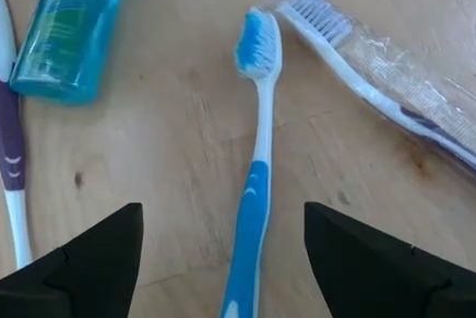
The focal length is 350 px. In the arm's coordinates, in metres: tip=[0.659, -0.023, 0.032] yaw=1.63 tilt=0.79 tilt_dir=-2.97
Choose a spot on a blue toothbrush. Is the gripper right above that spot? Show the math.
Blue toothbrush: at (256, 171)
Going straight down, the gripper lands at: (222, 229)
Error right in the picture: about 0.013 m
Error up in the picture: about 0.020 m
Picture right, in the arm's axes = (cos(yaw), sin(yaw)) = (cos(1.63), sin(1.63)) = (-0.059, 0.998)
Picture up, in the arm's axes = (-sin(yaw), cos(yaw)) = (-0.998, -0.059)
Move = error right * picture right + error up * picture up = 0.013 * (-0.059, 0.998) + 0.020 * (-0.998, -0.059) = (-0.021, 0.012) m
New position = tip + move = (0.659, -0.023) + (-0.021, 0.012) = (0.638, -0.011) m
Length of the move = sqrt((-0.021)^2 + 0.012^2) = 0.024 m
Lined up (within 0.02 m)? 0.024 >= 0.02, so no
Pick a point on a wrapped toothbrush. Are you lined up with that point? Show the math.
Wrapped toothbrush: at (413, 94)
Going straight down, the gripper lands at: (222, 229)
Error right in the picture: about 0.073 m
Error up in the picture: about 0.046 m
Picture right, in the arm's axes = (cos(yaw), sin(yaw)) = (cos(1.63), sin(1.63)) = (-0.059, 0.998)
Picture up, in the arm's axes = (-sin(yaw), cos(yaw)) = (-0.998, -0.059)
Move = error right * picture right + error up * picture up = 0.073 * (-0.059, 0.998) + 0.046 * (-0.998, -0.059) = (-0.050, 0.070) m
New position = tip + move = (0.659, -0.023) + (-0.050, 0.070) = (0.609, 0.047) m
Length of the move = sqrt((-0.050)^2 + 0.070^2) = 0.086 m
Lined up (within 0.02 m)? 0.086 >= 0.02, so no
